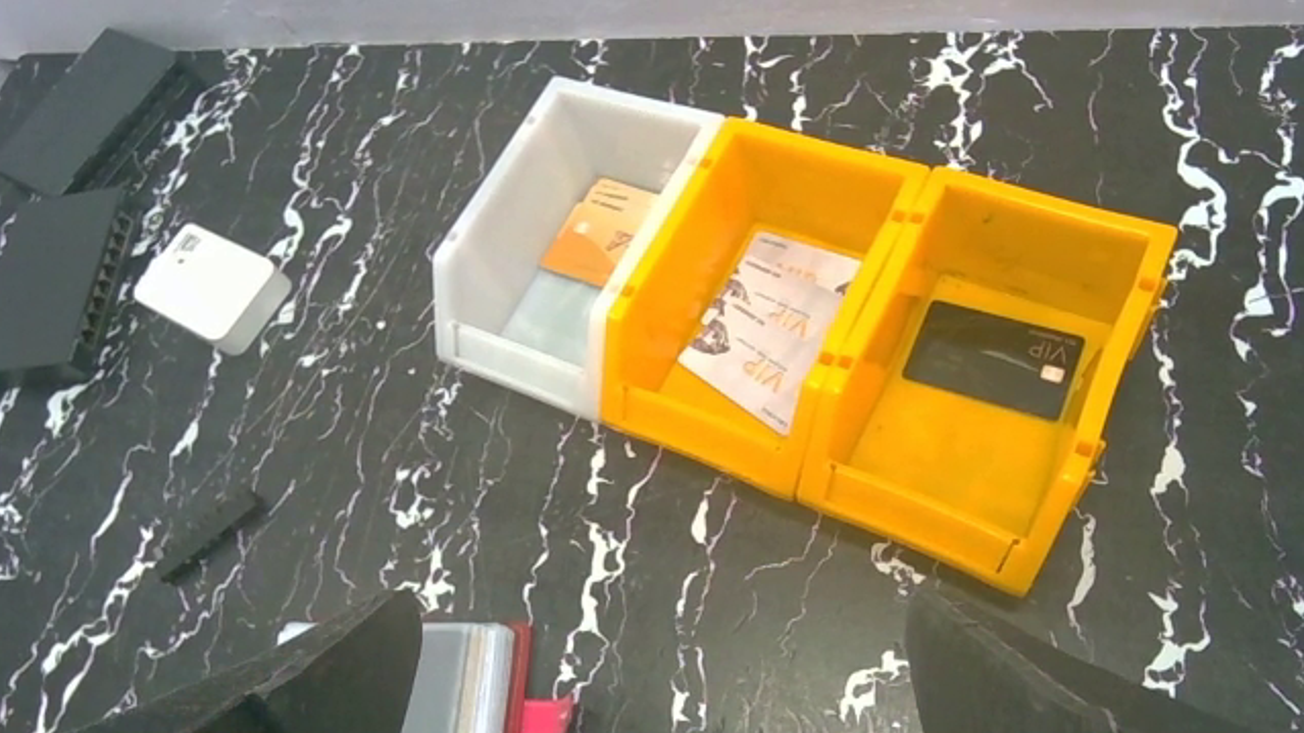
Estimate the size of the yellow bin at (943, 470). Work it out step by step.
True span ≈ 18.2 cm
Opposite edges: (910, 544), (1053, 199)
Apparent span = sqrt((1053 - 910)^2 + (544 - 199)^2) = 373 px
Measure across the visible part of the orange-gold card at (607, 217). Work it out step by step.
True span ≈ 7.5 cm
Opposite edges: (570, 277), (628, 185)
Apparent span = sqrt((628 - 570)^2 + (277 - 185)^2) = 109 px
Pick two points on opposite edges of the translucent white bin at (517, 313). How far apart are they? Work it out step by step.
True span ≈ 18.7 cm
Opposite edges: (497, 381), (617, 93)
Apparent span = sqrt((617 - 497)^2 + (381 - 93)^2) = 312 px
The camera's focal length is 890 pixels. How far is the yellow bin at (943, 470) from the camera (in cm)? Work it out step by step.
Distance from the camera = focal length * true span / apparent span = 890 * 18.2 / 373 = 43.4 cm
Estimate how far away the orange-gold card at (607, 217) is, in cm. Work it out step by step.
Distance from the camera = focal length * true span / apparent span = 890 * 7.5 / 109 = 61.2 cm
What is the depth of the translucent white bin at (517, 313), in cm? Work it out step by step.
Distance from the camera = focal length * true span / apparent span = 890 * 18.7 / 312 = 53.3 cm
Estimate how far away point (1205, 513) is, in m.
0.435
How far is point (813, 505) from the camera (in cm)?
45.0
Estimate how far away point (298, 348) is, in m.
0.611
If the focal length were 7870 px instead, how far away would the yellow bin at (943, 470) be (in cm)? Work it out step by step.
Distance from the camera = focal length * true span / apparent span = 7870 * 18.2 / 373 = 384.0 cm
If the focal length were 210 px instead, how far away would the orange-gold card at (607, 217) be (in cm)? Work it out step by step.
Distance from the camera = focal length * true span / apparent span = 210 * 7.5 / 109 = 14.4 cm
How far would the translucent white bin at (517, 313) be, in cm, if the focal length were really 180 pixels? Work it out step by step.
Distance from the camera = focal length * true span / apparent span = 180 * 18.7 / 312 = 10.8 cm
